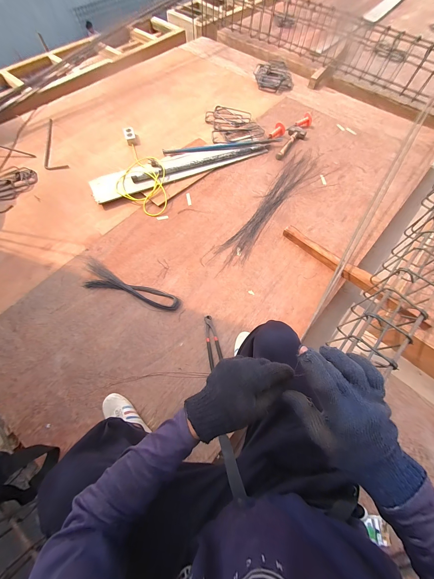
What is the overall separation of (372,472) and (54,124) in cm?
222.6

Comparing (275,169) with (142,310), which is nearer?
(142,310)

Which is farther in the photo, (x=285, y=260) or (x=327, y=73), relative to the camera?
(x=327, y=73)

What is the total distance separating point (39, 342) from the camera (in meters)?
0.93

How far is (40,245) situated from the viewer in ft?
3.63

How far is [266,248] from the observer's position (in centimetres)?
112.0

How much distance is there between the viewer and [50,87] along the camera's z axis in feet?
5.74

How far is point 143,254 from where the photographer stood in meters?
1.09

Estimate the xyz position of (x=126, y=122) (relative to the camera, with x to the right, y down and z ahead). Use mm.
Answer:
(-636, -1175, 1579)

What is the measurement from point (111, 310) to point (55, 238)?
0.53 meters

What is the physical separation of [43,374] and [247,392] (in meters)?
0.97

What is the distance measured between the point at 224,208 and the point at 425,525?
4.004ft

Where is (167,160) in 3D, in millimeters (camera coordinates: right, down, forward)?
(-294, -762, 1328)

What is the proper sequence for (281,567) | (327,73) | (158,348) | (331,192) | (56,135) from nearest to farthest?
(281,567), (158,348), (331,192), (56,135), (327,73)

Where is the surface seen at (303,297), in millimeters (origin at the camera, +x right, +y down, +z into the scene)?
(391, 35, 1020)

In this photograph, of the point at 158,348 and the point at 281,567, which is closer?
the point at 281,567

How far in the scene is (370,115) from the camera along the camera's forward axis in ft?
5.50

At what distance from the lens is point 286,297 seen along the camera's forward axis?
1.02m

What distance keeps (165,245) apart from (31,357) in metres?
0.72

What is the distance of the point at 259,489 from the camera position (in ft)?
1.33

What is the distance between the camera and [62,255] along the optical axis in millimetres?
1089

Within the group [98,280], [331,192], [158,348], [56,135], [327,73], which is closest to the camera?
[158,348]

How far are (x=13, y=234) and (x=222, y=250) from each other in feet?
3.54
